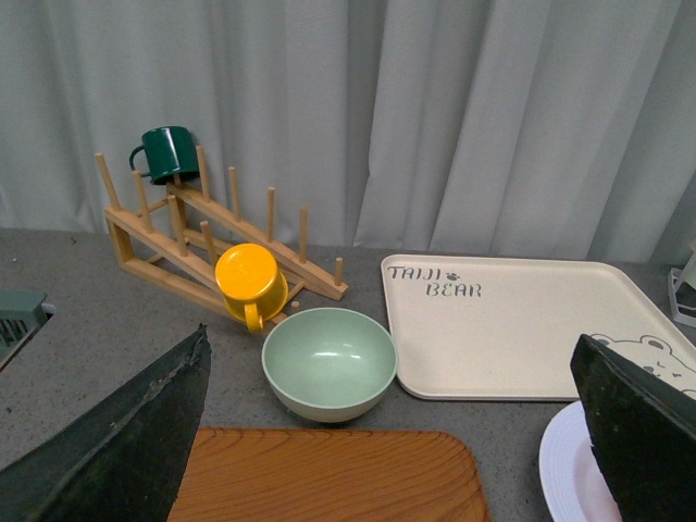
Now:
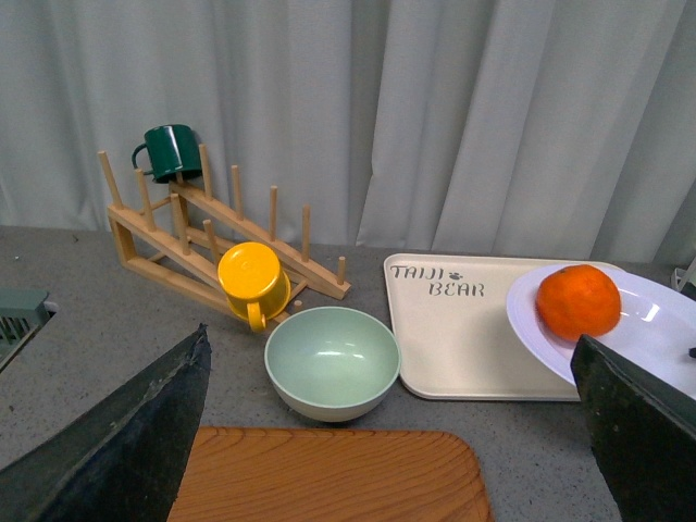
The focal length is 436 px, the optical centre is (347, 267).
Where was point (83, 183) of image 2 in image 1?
[80, 185]
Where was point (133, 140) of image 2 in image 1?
[130, 142]
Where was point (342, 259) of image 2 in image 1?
[339, 260]
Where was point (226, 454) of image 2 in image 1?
[224, 454]
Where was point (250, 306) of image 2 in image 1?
[247, 307]
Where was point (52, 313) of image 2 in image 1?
[50, 315]
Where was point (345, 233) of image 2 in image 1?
[342, 234]
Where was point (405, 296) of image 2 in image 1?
[402, 297]
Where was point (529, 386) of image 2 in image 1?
[525, 386]
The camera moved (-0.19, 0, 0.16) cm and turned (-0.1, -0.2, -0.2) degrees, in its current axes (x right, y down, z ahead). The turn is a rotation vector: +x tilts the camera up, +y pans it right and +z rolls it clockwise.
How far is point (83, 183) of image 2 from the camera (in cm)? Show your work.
Same point in image 1: (80, 185)
Lens distortion: small
With the camera's turn undone = (80, 185) rotated by (0.1, 0.2, 0.2) degrees = (82, 183)
Parallax in x = 82 - 83 = -1 px, too small to triangulate
Estimated depth ≈ 69.9 cm
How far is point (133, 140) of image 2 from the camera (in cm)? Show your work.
Same point in image 1: (130, 142)
Lens distortion: small
With the camera's turn undone = (130, 142) rotated by (0.1, 0.2, 0.2) degrees = (132, 141)
Parallax in x = 132 - 133 = -1 px, too small to triangulate
Estimated depth ≈ 65.0 cm
